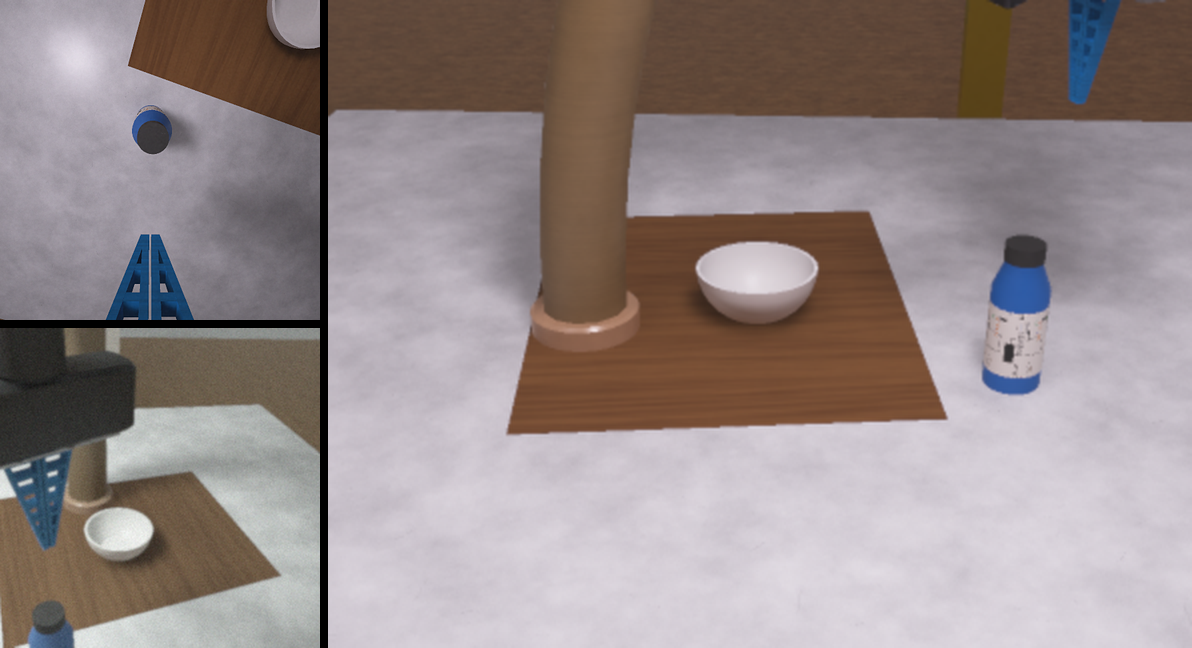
**Camera-to-bottle near (151, 131) range?**
18.6 centimetres

**Measure the straight-line distance from the bottle near (151, 131) to point (268, 70).**
20.9 centimetres

**Checking: how far is the bowl near (310, 20) from my camera right now?**
26.5 centimetres

**Estimate the true distance between point (255, 315) and the bowl near (310, 20).**
54.7 centimetres

**So how far away from us is point (268, 70) in this picture?**
28.6 centimetres

**What's the camera's distance to point (292, 136)?**
32.0 centimetres

**Determine whether point (86, 242) is located at a distance greater than 50 centimetres from the camera. (Y/N)**
N

**Work out how far point (252, 212) is from the camera's viewpoint.**
36.1 centimetres

